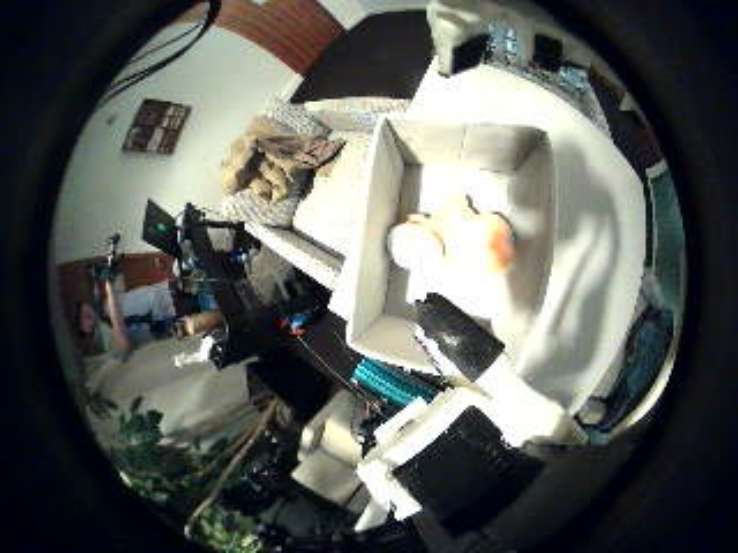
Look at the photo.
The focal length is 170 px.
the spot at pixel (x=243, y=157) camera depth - 21in.
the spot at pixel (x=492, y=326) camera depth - 10in.
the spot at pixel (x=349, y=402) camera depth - 44in.
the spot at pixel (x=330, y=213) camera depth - 32in.
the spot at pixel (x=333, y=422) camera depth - 36in.
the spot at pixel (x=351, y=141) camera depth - 29in.
